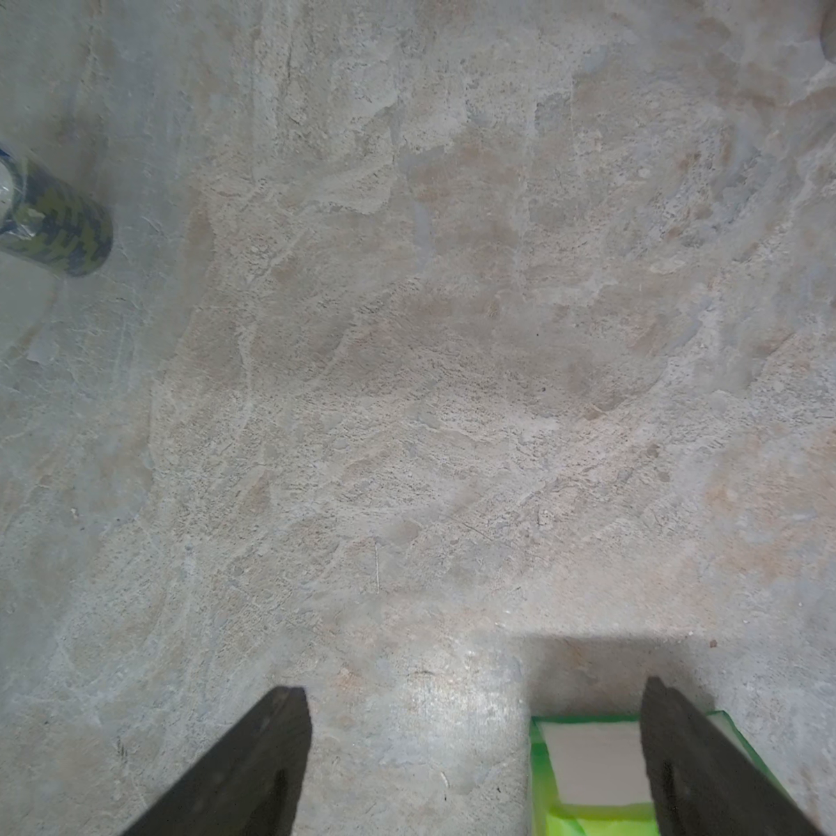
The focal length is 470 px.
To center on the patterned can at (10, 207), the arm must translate left.
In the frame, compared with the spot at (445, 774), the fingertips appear higher.
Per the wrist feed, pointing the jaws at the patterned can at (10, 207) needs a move up.
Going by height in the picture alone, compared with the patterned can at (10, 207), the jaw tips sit lower.
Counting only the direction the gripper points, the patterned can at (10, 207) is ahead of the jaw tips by 14.6 cm.
